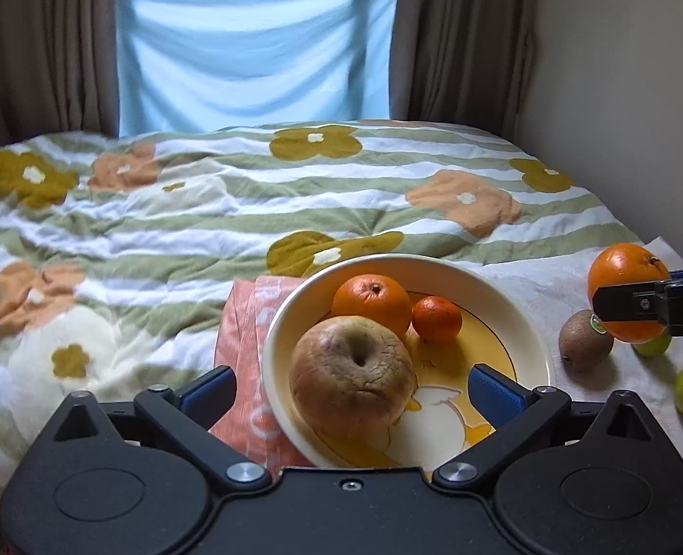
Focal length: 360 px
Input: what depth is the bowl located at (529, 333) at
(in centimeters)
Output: about 24.1 cm
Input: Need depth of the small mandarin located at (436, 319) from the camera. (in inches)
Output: about 9.9 in
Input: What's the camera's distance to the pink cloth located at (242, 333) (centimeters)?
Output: about 26.3 cm
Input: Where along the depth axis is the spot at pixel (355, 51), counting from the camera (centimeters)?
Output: about 126.6 cm
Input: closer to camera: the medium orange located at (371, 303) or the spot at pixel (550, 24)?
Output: the medium orange located at (371, 303)
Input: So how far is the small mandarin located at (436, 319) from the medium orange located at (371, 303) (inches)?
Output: about 2.0 in
